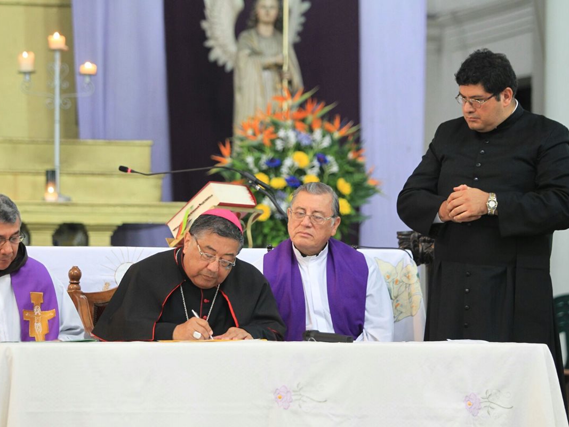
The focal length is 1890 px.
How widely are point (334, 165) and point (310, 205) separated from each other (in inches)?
122

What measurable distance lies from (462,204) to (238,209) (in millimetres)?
1721

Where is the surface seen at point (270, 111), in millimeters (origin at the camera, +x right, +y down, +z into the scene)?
(-107, -788, 14601)

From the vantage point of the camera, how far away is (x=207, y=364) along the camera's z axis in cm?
509

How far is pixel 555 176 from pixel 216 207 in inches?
66.6

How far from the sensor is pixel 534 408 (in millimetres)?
5244

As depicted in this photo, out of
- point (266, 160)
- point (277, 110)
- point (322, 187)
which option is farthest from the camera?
point (277, 110)

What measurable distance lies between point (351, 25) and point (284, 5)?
1.13m

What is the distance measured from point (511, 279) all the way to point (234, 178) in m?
4.75

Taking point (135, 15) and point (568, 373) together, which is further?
point (135, 15)

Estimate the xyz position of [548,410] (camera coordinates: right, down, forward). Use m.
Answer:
(0.72, 0.54, 5.18)

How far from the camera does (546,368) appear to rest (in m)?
5.27

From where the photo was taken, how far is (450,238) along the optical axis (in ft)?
23.1

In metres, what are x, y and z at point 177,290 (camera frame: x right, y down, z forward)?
(-0.40, 0.29, 7.02)

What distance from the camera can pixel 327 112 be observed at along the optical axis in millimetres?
16095

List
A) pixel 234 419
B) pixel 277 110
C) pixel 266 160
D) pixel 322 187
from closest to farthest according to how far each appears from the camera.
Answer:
pixel 234 419 → pixel 322 187 → pixel 266 160 → pixel 277 110

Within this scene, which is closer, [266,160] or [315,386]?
[315,386]

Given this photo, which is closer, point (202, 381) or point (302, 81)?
point (202, 381)

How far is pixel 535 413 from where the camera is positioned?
17.2 ft

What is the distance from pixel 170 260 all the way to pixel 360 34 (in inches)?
362

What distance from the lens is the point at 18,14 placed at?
15605 millimetres

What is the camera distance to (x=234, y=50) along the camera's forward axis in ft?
51.4

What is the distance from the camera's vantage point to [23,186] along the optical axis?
13699 millimetres
